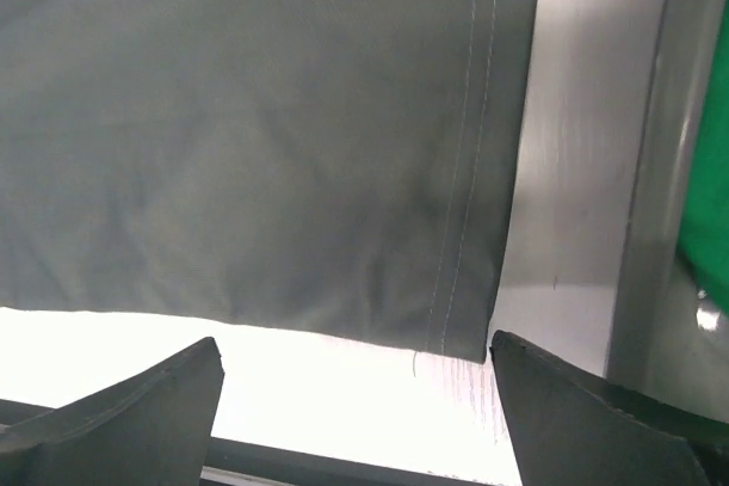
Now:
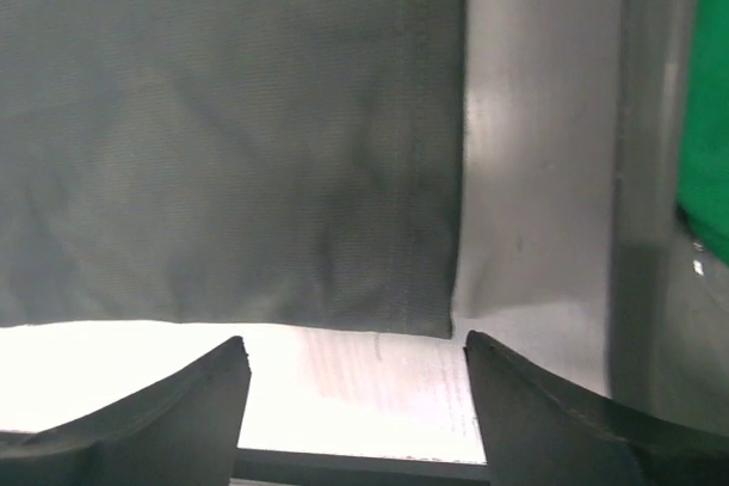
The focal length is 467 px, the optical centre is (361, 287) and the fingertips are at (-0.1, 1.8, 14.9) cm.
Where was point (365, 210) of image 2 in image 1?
[418, 239]
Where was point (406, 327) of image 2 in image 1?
[444, 349]
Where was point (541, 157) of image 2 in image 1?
[581, 207]
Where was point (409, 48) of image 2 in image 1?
[473, 103]
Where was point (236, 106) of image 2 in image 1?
[312, 137]
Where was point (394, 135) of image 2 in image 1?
[451, 176]
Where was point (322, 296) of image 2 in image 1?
[369, 313]
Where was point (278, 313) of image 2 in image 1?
[326, 324]
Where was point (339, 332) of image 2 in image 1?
[380, 348]
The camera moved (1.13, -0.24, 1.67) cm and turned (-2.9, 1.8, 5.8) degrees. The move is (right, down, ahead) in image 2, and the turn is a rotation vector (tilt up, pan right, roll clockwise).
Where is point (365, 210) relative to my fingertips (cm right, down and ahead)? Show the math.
Same point in image 1: (418, 239)
Lens distortion: small
With the camera's turn undone = (418, 239) rotated by (2.9, -1.8, -5.8) degrees = (397, 210)
Parallax in x = 397 − 365 = 32 px
Pixels from centre = 397 − 361 = 36 px
Depth = (focal length × move right − pixels from centre × move ahead) ÷ parallax = (467 × 1.13 − 36 × 1.67) ÷ 32 = (527.71 − 60.12) ÷ 32 = 467.59 ÷ 32 = 14.6 cm
Right of the camera = (x − centre x) × depth ÷ focal length = (365 − 361) × 14.6 ÷ 467 = 0.1 cm
Down from the camera = (y − centre y) × depth ÷ focal length = (210 − 287) × 14.6 ÷ 467 = -2.4 cm
Offset = (right, down, depth) − fingertips = (0.1, -2.4, 14.6) − (-0.1, 1.8, 14.9) = (0.2, -4.2, -0.3) cm
Would closing now pinch that exact spot? no
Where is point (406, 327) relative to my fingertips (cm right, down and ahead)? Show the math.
Same point in image 1: (444, 349)
Lens distortion: small
With the camera's turn undone = (444, 349) rotated by (2.9, -1.8, -5.8) degrees = (433, 317)
Parallax in x = 433 − 406 = 27 px
Pixels from centre = 433 − 361 = 72 px
Depth = (focal length × move right − pixels from centre × move ahead) ÷ parallax = (467 × 1.13 − 72 × 1.67) ÷ 27 = (527.71 − 120.24) ÷ 27 = 407.47 ÷ 27 = 15.1 cm
Right of the camera = (x − centre x) × depth ÷ focal length = (406 − 361) × 15.1 ÷ 467 = 1.5 cm
Down from the camera = (y − centre y) × depth ÷ focal length = (327 − 287) × 15.1 ÷ 467 = 1.3 cm
Offset = (right, down, depth) − fingertips = (1.5, 1.3, 15.1) − (-0.1, 1.8, 14.9) = (1.6, -0.5, 0.2) cm
Would closing now pinch that exact spot? yes
